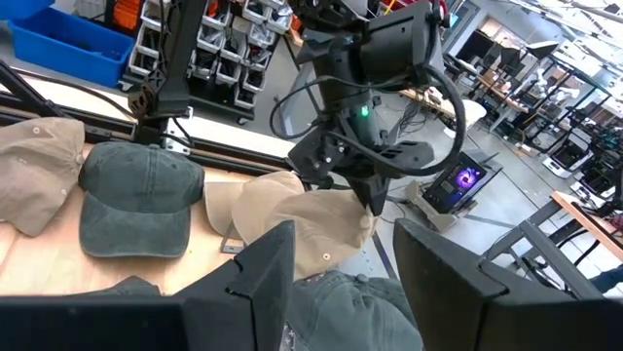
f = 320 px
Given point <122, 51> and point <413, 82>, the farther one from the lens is point <122, 51>.
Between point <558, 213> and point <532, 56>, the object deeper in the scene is point <532, 56>.
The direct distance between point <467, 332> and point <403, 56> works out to 0.28 m.
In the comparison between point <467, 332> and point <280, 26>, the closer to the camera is point <467, 332>.
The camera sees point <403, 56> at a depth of 0.29 m.
